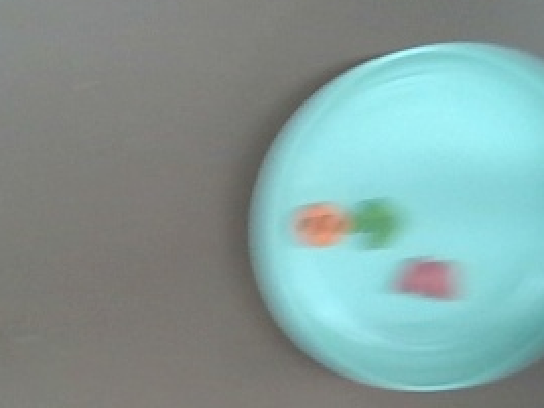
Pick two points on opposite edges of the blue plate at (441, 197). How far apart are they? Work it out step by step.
Real size ≈ 19.7 cm
Opposite edges: (438, 45), (438, 388)
Apparent size = 388 − 45 = 343 px
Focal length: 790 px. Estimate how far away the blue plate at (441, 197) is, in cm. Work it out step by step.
Distance from the camera = focal length × real size ÷ apparent size = 790 × 19.7 ÷ 343 = 45.4 cm
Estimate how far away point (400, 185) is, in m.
0.453
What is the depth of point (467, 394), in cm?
49.7
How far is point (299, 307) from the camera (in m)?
0.466
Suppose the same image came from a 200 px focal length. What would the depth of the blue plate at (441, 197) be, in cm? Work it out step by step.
Distance from the camera = focal length × real size ÷ apparent size = 200 × 19.7 ÷ 343 = 11.5 cm
